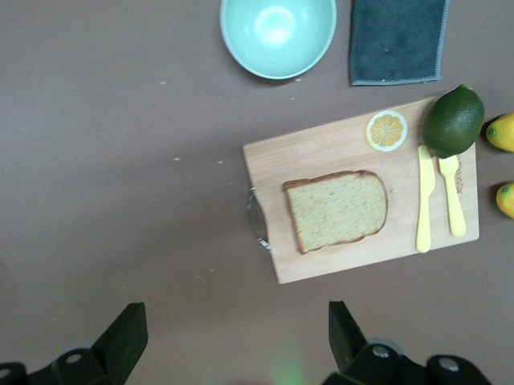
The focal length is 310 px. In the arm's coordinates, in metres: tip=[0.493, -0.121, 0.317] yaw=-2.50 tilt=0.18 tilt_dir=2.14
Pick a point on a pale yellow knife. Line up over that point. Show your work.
Pale yellow knife: pixel (427, 176)
Spot straight below the gripper: (251, 171)
Offset right in the picture: about 0.264 m
Offset up in the picture: about -0.010 m
Picture right, in the arm's axes = (cos(yaw), sin(yaw)) = (cos(-2.50), sin(-2.50)) = (-0.801, -0.598)
Picture up, in the arm's axes = (-sin(yaw), cos(yaw)) = (0.598, -0.801)
Move = offset right * picture right + offset up * picture up = 0.264 * (-0.801, -0.598) + (-0.010) * (0.598, -0.801) = (-0.217, -0.150) m
Target = tip + move = (0.493, -0.121) + (-0.217, -0.150) = (0.276, -0.271) m
Distance to move = sqrt((-0.217)^2 + (-0.150)^2) = 0.264 m
Lined up to begin with (within 0.02 m)? 0.264 >= 0.02, so no
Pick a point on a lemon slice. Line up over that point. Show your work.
Lemon slice: pixel (386, 130)
Spot straight below the gripper: (251, 171)
Offset right in the picture: about 0.193 m
Offset up in the picture: about 0.060 m
Picture right, in the arm's axes = (cos(yaw), sin(yaw)) = (cos(-2.50), sin(-2.50)) = (-0.801, -0.598)
Picture up, in the arm's axes = (-sin(yaw), cos(yaw)) = (0.598, -0.801)
Move = offset right * picture right + offset up * picture up = 0.193 * (-0.801, -0.598) + 0.060 * (0.598, -0.801) = (-0.119, -0.163) m
Target = tip + move = (0.493, -0.121) + (-0.119, -0.163) = (0.374, -0.284) m
Distance to move = sqrt((-0.119)^2 + (-0.163)^2) = 0.202 m
Lined up to begin with (within 0.02 m)? 0.202 >= 0.02, so no
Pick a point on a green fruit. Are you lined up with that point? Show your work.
Green fruit: pixel (452, 127)
Spot straight below the gripper: (251, 171)
Offset right in the picture: about 0.251 m
Offset up in the picture: about 0.069 m
Picture right, in the arm's axes = (cos(yaw), sin(yaw)) = (cos(-2.50), sin(-2.50)) = (-0.801, -0.598)
Picture up, in the arm's axes = (-sin(yaw), cos(yaw)) = (0.598, -0.801)
Move = offset right * picture right + offset up * picture up = 0.251 * (-0.801, -0.598) + 0.069 * (0.598, -0.801) = (-0.160, -0.205) m
Target = tip + move = (0.493, -0.121) + (-0.160, -0.205) = (0.333, -0.326) m
Distance to move = sqrt((-0.160)^2 + (-0.205)^2) = 0.260 m
Lined up (within 0.02 m)? 0.260 >= 0.02, so no
